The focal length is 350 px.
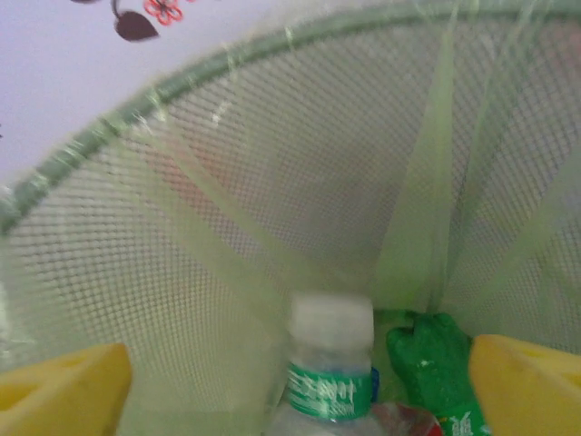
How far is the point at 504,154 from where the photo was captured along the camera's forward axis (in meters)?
0.141

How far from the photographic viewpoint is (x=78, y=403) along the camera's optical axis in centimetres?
7.3

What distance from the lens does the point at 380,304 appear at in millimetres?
305

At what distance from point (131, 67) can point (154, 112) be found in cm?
15.0

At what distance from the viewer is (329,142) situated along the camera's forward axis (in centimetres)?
15.6

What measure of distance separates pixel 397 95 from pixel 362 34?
1.06 inches

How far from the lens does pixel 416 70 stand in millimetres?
125

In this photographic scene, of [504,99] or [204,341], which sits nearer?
[504,99]

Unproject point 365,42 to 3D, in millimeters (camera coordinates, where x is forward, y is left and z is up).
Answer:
(122, -25, 61)

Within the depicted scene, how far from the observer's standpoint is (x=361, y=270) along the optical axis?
0.842ft

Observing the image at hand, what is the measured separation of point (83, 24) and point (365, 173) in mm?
199

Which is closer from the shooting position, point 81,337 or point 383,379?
point 81,337

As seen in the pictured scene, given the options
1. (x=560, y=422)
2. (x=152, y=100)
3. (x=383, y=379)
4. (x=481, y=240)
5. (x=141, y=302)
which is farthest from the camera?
(x=383, y=379)

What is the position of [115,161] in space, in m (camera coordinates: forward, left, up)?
(0.125, 0.063, 0.020)

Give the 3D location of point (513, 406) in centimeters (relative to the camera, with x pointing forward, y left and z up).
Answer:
(7.6, -4.8, -4.1)

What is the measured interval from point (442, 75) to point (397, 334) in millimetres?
226

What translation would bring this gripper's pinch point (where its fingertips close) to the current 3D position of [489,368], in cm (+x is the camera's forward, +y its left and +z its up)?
(-0.9, -4.6, 0.0)

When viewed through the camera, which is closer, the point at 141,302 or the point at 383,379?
the point at 141,302

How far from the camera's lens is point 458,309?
0.842ft

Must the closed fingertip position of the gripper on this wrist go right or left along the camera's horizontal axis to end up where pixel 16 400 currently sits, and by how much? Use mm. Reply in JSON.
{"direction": "left", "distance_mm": 59}

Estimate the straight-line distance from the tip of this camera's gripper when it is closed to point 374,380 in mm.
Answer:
215

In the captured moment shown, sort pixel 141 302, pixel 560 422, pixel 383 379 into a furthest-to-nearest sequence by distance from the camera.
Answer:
1. pixel 383 379
2. pixel 141 302
3. pixel 560 422

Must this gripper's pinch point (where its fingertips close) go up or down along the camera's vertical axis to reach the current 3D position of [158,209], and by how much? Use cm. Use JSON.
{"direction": "up", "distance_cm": 4.0}

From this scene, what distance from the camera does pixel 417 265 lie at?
242 millimetres

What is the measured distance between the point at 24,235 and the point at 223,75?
0.085 metres

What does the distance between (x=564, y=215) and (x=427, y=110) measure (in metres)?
0.071

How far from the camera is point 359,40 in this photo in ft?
0.399
